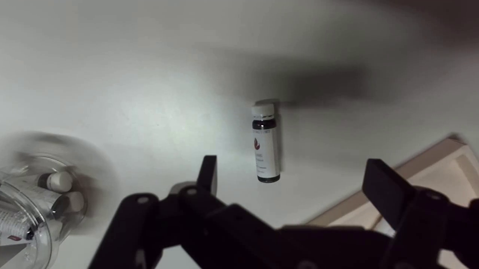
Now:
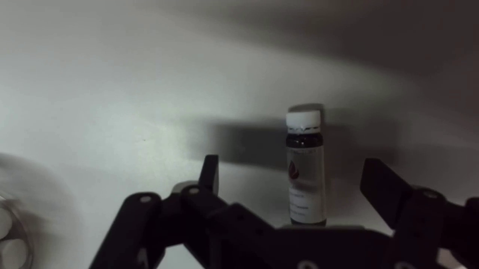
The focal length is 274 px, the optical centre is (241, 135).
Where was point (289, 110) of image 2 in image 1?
[255, 103]
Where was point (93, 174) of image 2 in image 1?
[124, 148]
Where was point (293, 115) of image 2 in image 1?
[255, 108]
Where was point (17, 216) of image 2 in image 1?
[75, 176]
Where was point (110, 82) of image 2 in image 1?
[133, 86]
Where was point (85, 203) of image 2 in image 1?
[120, 168]
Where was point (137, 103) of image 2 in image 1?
[152, 100]
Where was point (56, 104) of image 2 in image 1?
[97, 102]
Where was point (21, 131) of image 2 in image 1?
[74, 120]
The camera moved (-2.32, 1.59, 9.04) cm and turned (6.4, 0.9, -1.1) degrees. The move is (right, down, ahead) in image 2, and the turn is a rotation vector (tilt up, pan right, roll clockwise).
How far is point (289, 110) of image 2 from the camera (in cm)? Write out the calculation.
Same point in image 1: (255, 103)
Lens distortion: small
With the camera's turn undone = (255, 103) rotated by (-6.4, -0.9, 1.1) degrees = (251, 134)
Parallax in x = 251 - 289 = -38 px
Pixels from centre = 251 - 241 = 10 px
Depth = (focal length * move right - pixels from centre * move ahead) / parallax = (274 * (-2.32) - 10 * 9.04) / (-38) = (-635.68 - 90.4) / (-38) = -726.08 / (-38) = 19.1 cm
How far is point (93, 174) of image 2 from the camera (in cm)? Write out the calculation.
Same point in image 1: (124, 148)
Lens distortion: small
With the camera's turn undone = (124, 148) rotated by (-6.4, -0.9, 1.1) degrees = (117, 177)
Parallax in x = 117 - 93 = 24 px
Pixels from centre = 117 - 241 = -124 px
Depth = (focal length * move right - pixels from centre * move ahead) / parallax = (274 * (-2.32) - (-124) * 9.04) / 24 = (-635.68 - (-1120.96)) / 24 = 485.28 / 24 = 20.2 cm
